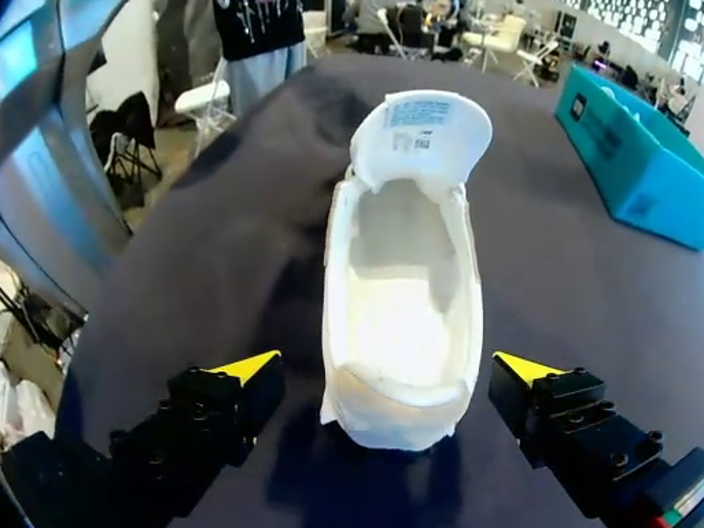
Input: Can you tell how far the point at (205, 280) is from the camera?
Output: It's roughly 260mm from the lens.
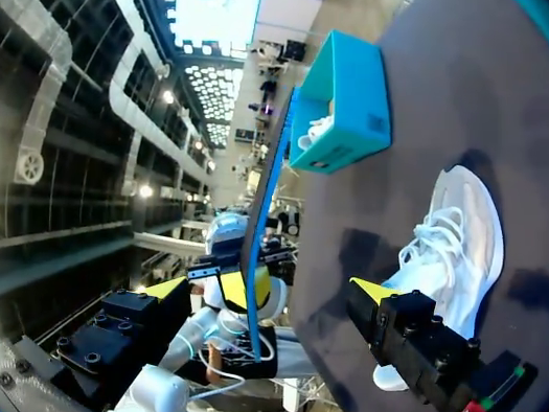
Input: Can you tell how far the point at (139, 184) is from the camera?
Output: It's roughly 5609mm from the lens.
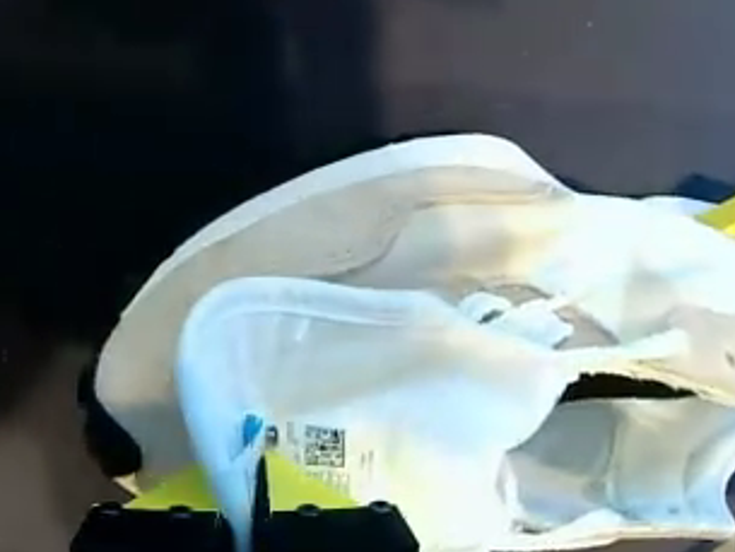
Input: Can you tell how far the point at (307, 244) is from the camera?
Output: It's roughly 132mm from the lens.
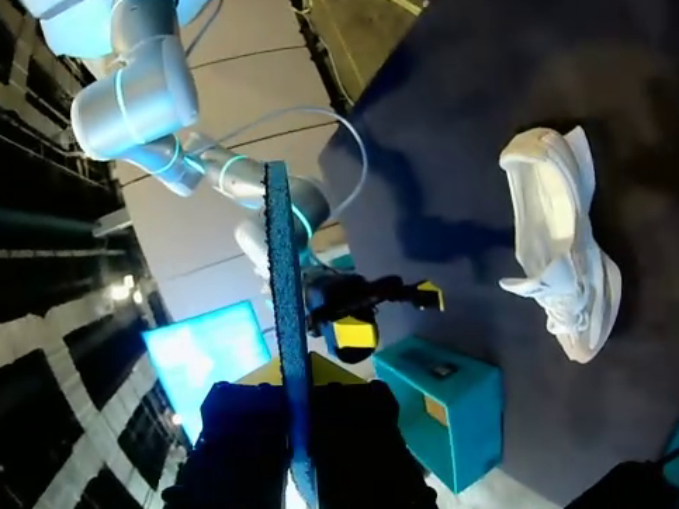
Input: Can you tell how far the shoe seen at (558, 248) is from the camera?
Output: It's roughly 296mm from the lens.
